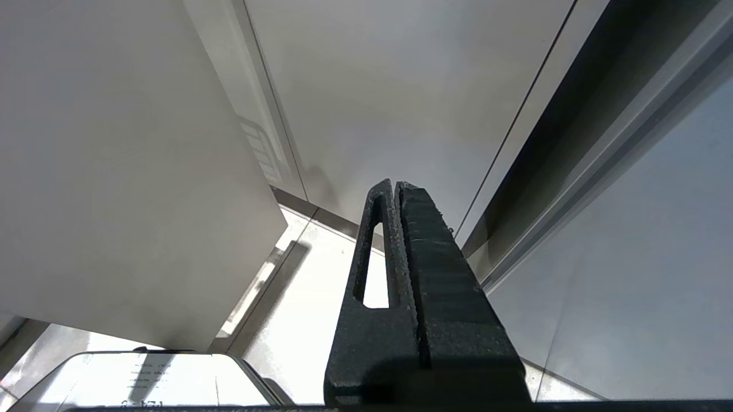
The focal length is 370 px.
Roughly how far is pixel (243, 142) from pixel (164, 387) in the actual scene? Roughly 350 millimetres.
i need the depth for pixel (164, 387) Roughly 494 millimetres.
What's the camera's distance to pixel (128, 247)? Roughly 398 millimetres.
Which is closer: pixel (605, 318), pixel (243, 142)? Pixel (605, 318).
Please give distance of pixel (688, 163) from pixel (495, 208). Roughly 315 millimetres.
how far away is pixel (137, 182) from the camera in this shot Roughly 372 millimetres.
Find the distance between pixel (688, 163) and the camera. Roughly 220 millimetres.
